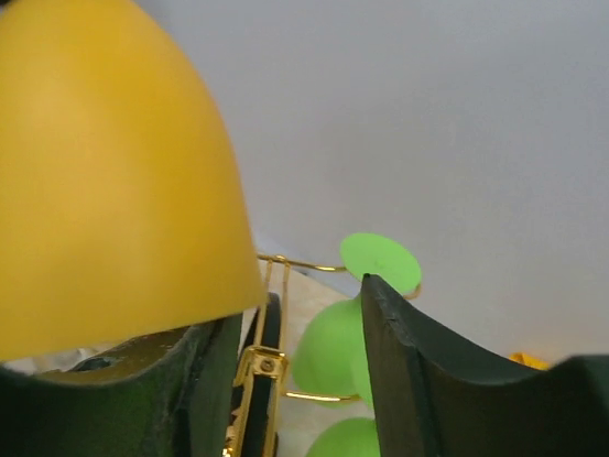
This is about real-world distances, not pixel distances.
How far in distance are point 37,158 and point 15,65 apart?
2.4cm

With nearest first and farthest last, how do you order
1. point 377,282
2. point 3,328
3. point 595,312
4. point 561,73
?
point 3,328, point 377,282, point 561,73, point 595,312

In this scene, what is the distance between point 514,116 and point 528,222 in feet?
0.473

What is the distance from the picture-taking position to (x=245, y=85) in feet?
2.019

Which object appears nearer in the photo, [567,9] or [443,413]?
[443,413]

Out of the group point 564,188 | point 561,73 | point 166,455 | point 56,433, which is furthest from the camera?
point 564,188

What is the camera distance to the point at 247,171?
69.2cm

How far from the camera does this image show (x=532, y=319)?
2.028 ft

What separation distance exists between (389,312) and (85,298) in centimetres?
7.1

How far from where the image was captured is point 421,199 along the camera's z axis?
23.48 inches

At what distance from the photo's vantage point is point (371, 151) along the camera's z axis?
59.0 cm

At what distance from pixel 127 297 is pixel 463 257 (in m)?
0.582

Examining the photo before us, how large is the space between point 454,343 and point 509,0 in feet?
1.547

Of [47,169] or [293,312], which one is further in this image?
[293,312]

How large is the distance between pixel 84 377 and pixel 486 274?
0.622 metres

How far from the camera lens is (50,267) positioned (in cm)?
9.6

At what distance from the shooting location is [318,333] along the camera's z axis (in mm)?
427

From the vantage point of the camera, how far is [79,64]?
107 millimetres

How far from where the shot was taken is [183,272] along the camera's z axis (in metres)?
0.106

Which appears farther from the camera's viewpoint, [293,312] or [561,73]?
[293,312]

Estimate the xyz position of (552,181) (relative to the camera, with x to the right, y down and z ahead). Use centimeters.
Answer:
(30.1, -5.7, 51.3)

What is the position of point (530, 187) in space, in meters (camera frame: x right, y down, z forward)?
(0.281, -0.051, 0.527)

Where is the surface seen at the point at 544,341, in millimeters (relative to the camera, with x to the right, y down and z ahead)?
(356, 168, 627)
